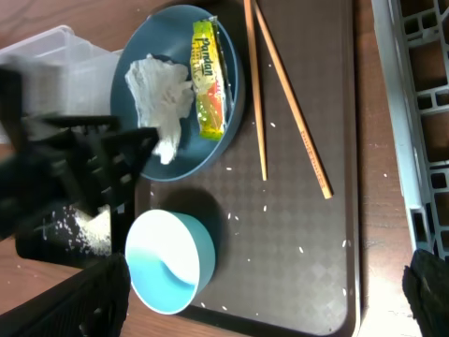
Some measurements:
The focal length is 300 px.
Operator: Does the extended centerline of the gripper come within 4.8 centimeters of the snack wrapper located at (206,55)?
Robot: no
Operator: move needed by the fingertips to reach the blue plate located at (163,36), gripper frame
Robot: Approximately 12.8 centimeters to the left, 6.2 centimeters up and 34.3 centimeters forward.
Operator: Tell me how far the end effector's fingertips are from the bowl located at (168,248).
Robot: Around 33.6 centimeters to the bowl located at (168,248).
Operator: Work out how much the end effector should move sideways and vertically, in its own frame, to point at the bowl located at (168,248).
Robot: The alignment correction needed for the bowl located at (168,248) in the gripper's own frame is 12.5 centimeters to the left and 19.2 centimeters down.
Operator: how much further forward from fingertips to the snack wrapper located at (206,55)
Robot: The snack wrapper located at (206,55) is 28.1 centimeters ahead.
